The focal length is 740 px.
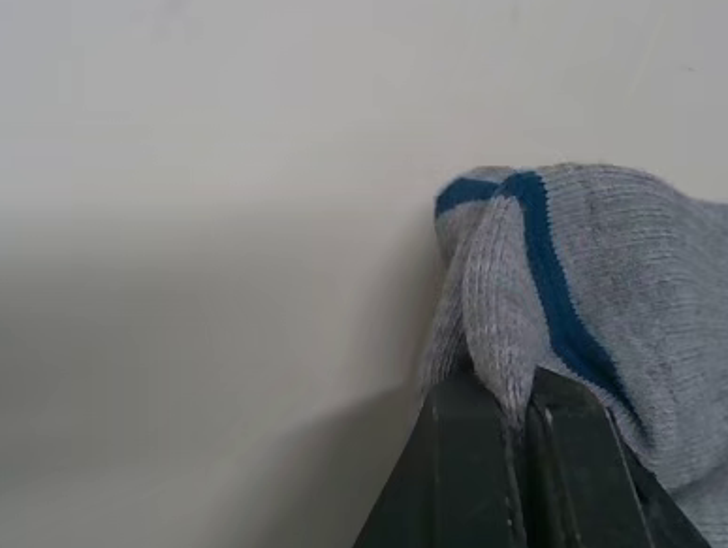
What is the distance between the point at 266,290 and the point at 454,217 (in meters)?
0.03

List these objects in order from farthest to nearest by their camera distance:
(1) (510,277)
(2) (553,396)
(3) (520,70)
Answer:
(3) (520,70)
(1) (510,277)
(2) (553,396)

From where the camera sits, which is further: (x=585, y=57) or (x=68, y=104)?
(x=585, y=57)

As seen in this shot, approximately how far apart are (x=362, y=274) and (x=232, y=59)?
0.120 ft

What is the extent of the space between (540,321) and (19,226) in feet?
0.22

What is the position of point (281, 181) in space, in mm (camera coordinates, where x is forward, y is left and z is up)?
(108, 12, 13)

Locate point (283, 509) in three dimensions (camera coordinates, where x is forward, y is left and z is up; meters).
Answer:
(0.090, 0.010, -0.028)

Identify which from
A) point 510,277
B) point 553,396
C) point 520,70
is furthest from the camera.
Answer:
point 520,70

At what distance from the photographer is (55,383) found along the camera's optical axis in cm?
8.3

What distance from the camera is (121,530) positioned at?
8.1 centimetres

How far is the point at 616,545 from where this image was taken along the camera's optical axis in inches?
2.36

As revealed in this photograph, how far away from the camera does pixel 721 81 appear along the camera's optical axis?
20.2 cm

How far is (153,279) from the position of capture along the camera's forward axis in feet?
0.31

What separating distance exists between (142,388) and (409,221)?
0.05m

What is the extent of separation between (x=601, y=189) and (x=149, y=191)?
0.07 metres

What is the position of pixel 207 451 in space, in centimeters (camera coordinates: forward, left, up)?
(8.9, 1.8, -2.1)

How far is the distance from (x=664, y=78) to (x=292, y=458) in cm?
14.4

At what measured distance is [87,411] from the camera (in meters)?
0.08

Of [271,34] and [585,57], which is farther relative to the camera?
[585,57]

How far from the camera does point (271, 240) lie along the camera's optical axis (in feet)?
0.34

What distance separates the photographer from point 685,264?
0.12 meters

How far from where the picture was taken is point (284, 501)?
0.298 feet

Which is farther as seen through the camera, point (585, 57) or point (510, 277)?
point (585, 57)
